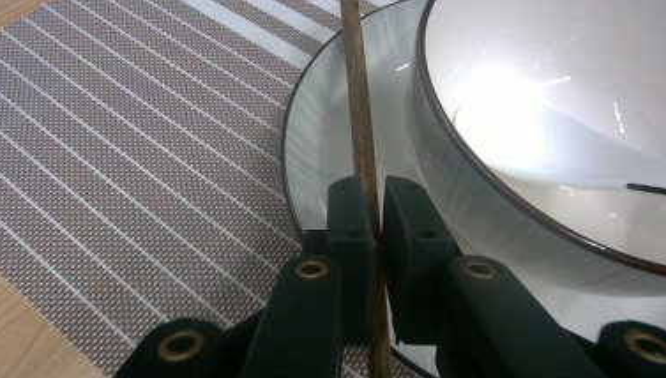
Question: Which has the larger depth value, the thin brown wooden chopstick at (357,98) or the white bowl at (529,98)?
Answer: white bowl

Question: Need the farther of the spot at pixel (131,55) and the spot at pixel (467,173) from the camera.
Answer: spot at pixel (131,55)

Question: Is it the striped placemat at (122,135) or the spot at pixel (603,158) that's closer to the camera?
Answer: spot at pixel (603,158)

Question: Find the depth of the spot at pixel (357,112). Report lengths in metres.
Answer: 0.119

Question: how far apart the thin brown wooden chopstick at (357,98) and the striped placemat at (122,135)
Report lengths in metres.
Answer: 0.116

Question: Straight-line distance, the white bowl at (529,98) to the spot at pixel (603,158) in metres?
Answer: 0.035

Question: Distance from the spot at pixel (294,69) to the spot at pixel (467,173) in metres?
Answer: 0.131

Question: Measure how much further back the spot at pixel (294,69) is relative to the spot at pixel (71,295). Report lengths in metres.
Answer: 0.056

